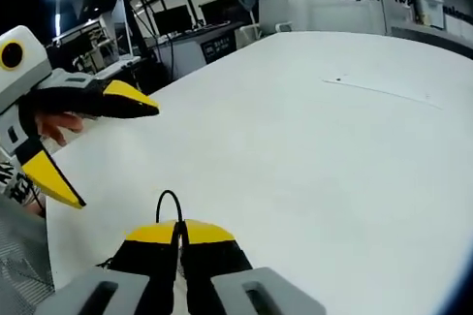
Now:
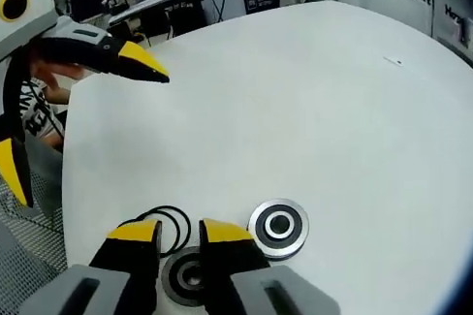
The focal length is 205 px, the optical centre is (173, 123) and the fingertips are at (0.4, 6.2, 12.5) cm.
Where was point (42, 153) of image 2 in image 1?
[28, 218]
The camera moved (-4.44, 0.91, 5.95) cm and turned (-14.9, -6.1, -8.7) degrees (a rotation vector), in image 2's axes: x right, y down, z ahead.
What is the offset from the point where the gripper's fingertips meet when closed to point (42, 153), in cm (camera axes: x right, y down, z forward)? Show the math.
In image 1: (28, 218)
Lens distortion: too large to triangulate
Depth ≈ 24.3 cm
Right of the camera ≈ -18.4 cm
Down from the camera ≈ 4.2 cm
Offset = (right, down, depth) - fingertips = (-18.4, 4.2, 24.3) - (0.4, 6.2, 12.5) = (-18.8, -2.0, 11.8) cm
Between the fingers? no
